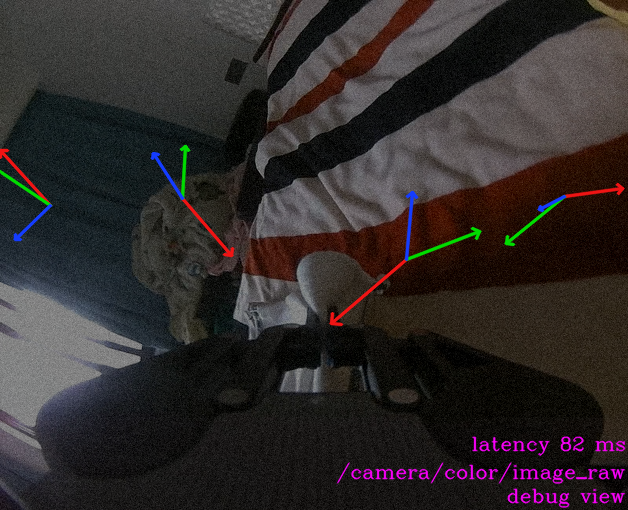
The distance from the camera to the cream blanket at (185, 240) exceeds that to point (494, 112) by 113.2 centimetres.
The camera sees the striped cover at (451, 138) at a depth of 24.9 centimetres.
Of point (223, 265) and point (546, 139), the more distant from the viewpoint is point (223, 265).
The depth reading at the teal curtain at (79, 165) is 138.1 centimetres.
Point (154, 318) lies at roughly 145.5 centimetres from the camera.
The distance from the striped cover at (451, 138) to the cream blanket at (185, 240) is 134.3 centimetres.
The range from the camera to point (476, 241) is 20.9 centimetres.
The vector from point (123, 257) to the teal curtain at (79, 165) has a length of 72.3 centimetres.
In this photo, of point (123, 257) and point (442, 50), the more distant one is point (123, 257).
